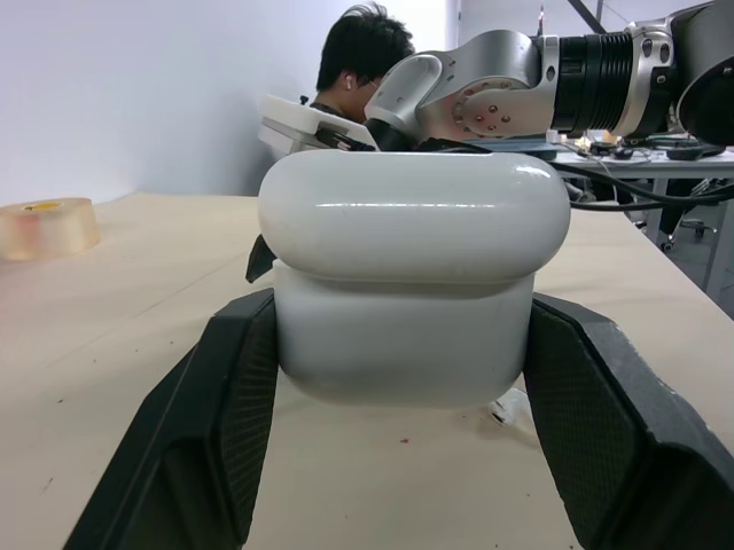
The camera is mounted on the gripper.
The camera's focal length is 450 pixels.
Which one is more distant from the lens: point <649, 83> or point <497, 328>?
=> Point <649, 83>.
Camera distance of point <619, 517>?
=> 63 millimetres.
From where the camera stands, is point <485, 191> or point <535, 47> closer?
=> Point <485, 191>.
What's the straight distance from point <497, 328> over to point <423, 63>?
=> 266 millimetres.
Distance of point <535, 47> relative to point <649, 83>?
=> 69 millimetres.
Looking at this photo, what's the depth of point <423, 63>?
=> 299 millimetres.
I'd like the distance from the camera to point <442, 304>.
=> 81 millimetres.
how far apart point <442, 304> and point <485, 191>
=> 21 millimetres.
